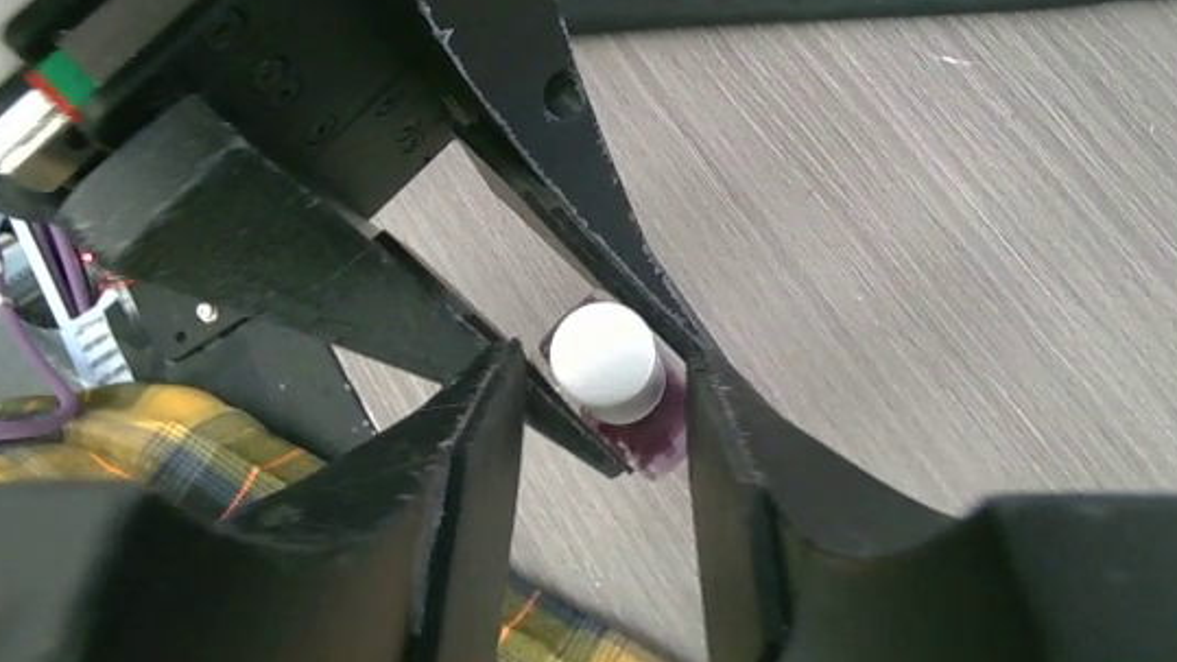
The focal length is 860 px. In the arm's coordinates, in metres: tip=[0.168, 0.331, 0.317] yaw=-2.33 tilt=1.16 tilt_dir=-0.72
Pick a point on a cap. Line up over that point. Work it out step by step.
Cap: pixel (608, 355)
Where the gripper would land: (600, 364)
Gap right in the image ~ 0.003 m
Gap up in the image ~ -0.003 m
Image right, in the arm's axes = (cos(yaw), sin(yaw)) = (cos(-2.33), sin(-2.33)) = (-0.688, -0.725)
Image up, in the arm's axes = (-sin(yaw), cos(yaw)) = (0.725, -0.688)
Move = gap right * image right + gap up * image up = 0.003 * (-0.688, -0.725) + (-0.003) * (0.725, -0.688) = (-0.004, 0.000) m
Goal = tip + move = (0.168, 0.331) + (-0.004, 0.000) = (0.164, 0.331) m
Length of the move = sqrt((-0.004)**2 + 0.000**2) = 0.004 m
Already lined up (within 0.02 m)? 0.004 < 0.02, so yes
